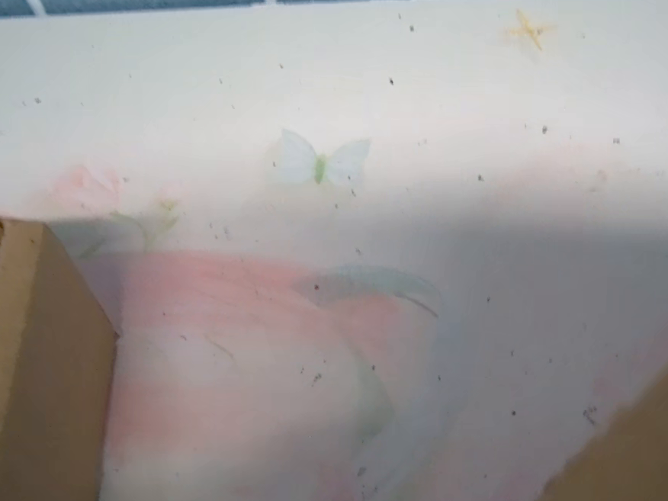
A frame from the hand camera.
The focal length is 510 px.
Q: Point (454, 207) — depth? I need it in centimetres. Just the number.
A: 22.2
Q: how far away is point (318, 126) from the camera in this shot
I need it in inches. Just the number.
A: 10.1
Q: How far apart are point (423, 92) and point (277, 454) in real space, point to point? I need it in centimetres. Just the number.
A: 18.2
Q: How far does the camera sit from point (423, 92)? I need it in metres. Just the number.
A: 0.269
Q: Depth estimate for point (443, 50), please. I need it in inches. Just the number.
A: 11.4
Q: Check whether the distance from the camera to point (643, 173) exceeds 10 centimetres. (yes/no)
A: yes
